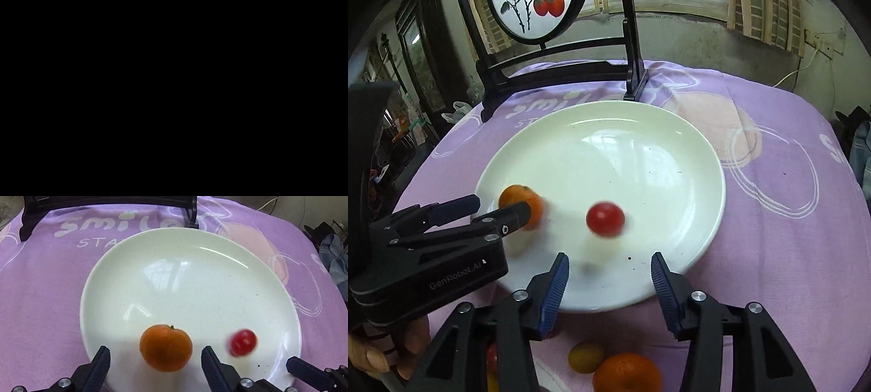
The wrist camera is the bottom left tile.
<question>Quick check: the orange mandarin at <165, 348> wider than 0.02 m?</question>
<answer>Yes.</answer>
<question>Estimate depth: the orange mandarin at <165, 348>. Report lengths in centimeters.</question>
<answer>12.8 cm.</answer>
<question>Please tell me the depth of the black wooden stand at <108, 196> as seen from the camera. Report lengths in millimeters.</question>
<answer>274 mm.</answer>
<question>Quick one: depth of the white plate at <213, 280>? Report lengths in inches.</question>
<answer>8.6 in.</answer>
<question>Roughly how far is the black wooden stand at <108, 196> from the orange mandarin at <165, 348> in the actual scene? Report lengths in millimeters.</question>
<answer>303 mm.</answer>
